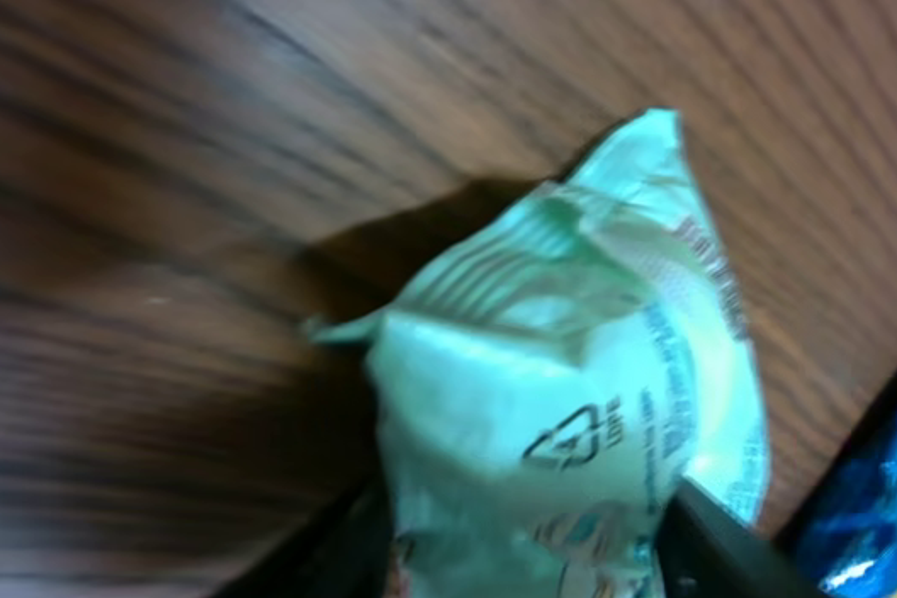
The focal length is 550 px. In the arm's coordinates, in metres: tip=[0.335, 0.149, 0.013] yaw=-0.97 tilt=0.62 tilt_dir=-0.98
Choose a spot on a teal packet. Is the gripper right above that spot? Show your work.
Teal packet: at (561, 361)
Where the gripper would land: (518, 501)
Error right in the picture ~ 0.000 m
Error up in the picture ~ 0.032 m
Picture right, in the arm's axes = (cos(yaw), sin(yaw)) = (cos(-0.97), sin(-0.97)) = (0.565, -0.825)
Picture up, in the arm's axes = (-sin(yaw), cos(yaw)) = (0.825, 0.565)
Move = error right * picture right + error up * picture up = 0.000 * (0.565, -0.825) + 0.032 * (0.825, 0.565) = (0.026, 0.018) m
Target = tip + move = (0.335, 0.149) + (0.026, 0.018) = (0.361, 0.167) m
Length of the move = sqrt(0.026**2 + 0.018**2) = 0.032 m
Lined up (within 0.02 m)? 0.032 >= 0.02, so no
